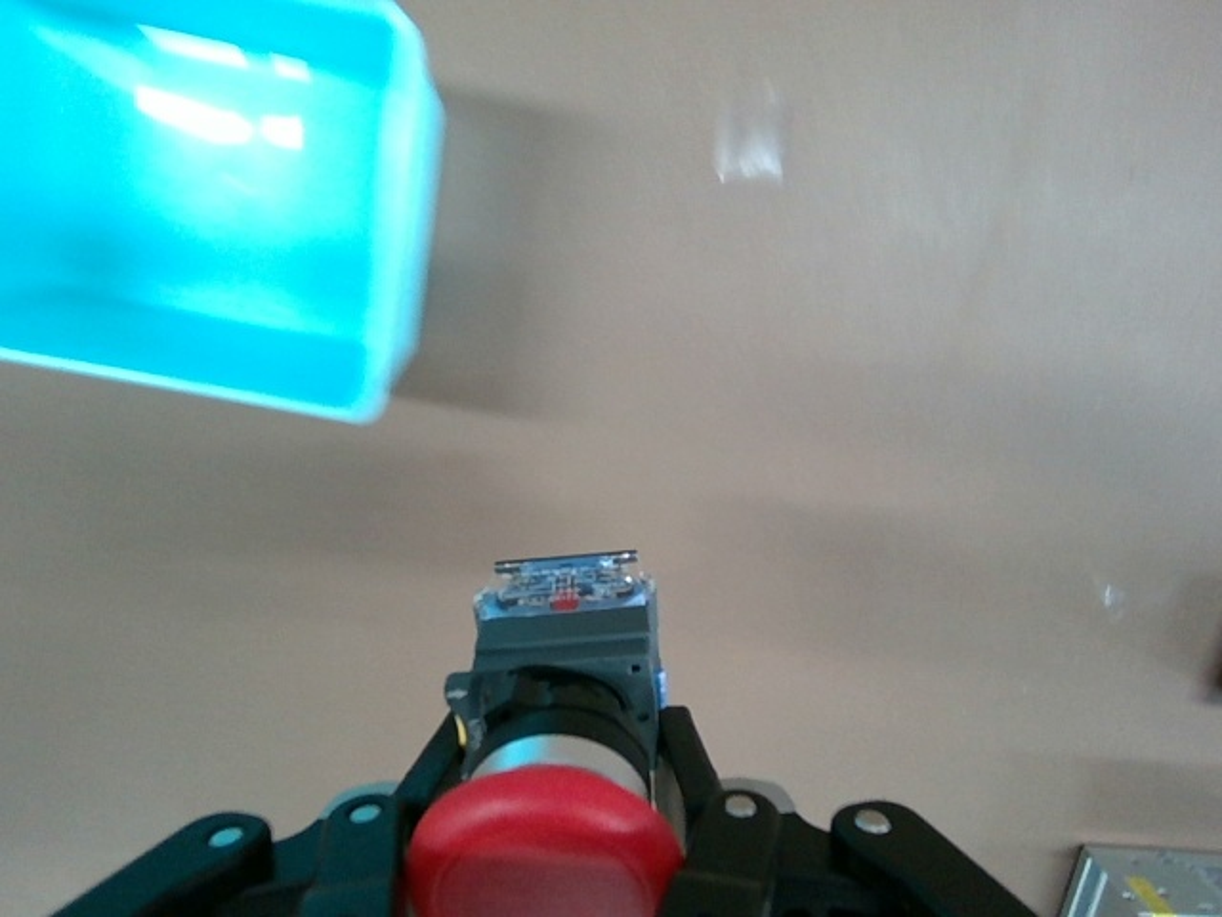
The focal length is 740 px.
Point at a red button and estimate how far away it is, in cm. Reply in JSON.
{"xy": [527, 841], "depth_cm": 9.7}
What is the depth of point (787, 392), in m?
0.29
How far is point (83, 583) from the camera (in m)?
0.30
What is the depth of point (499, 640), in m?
0.14
